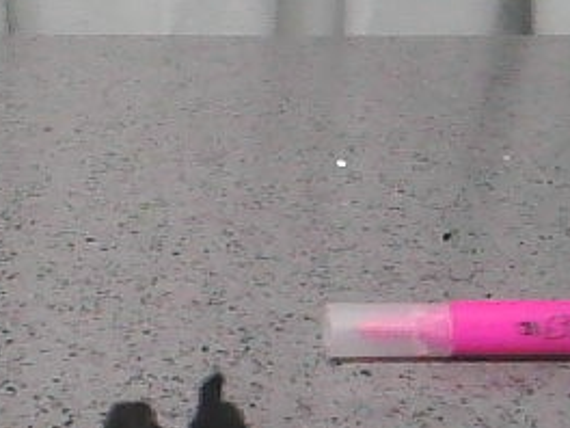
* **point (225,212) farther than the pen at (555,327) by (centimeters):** 8
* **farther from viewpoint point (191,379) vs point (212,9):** point (212,9)
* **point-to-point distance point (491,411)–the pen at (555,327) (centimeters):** 4
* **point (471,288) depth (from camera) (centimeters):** 35
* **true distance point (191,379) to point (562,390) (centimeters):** 10
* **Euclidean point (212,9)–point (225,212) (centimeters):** 25
